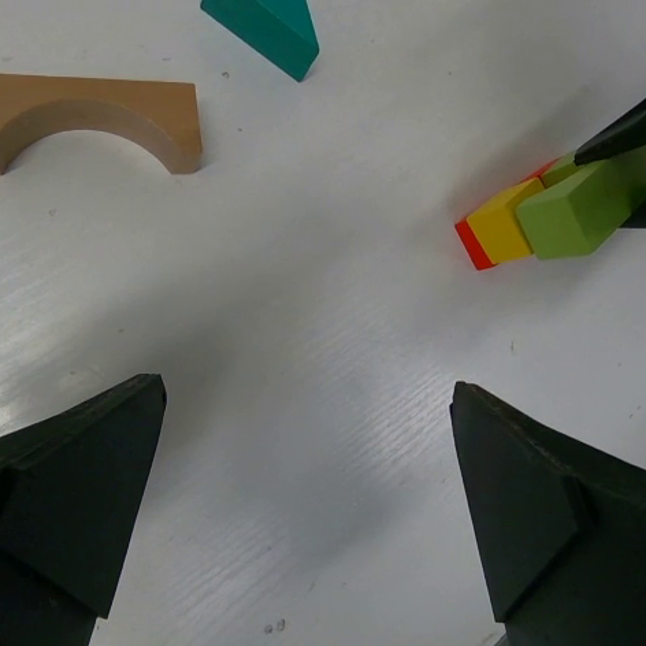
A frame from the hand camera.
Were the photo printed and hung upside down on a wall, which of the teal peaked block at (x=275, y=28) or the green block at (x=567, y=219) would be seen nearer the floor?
the teal peaked block

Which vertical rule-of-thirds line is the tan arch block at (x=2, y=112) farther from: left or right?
right

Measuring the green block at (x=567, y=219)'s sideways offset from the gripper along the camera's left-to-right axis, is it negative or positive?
positive

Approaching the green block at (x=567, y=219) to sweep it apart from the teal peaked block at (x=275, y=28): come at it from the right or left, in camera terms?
left

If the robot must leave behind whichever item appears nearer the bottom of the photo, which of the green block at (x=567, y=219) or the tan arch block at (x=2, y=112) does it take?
the tan arch block

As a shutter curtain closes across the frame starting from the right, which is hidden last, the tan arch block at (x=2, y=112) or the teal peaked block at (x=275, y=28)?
the tan arch block

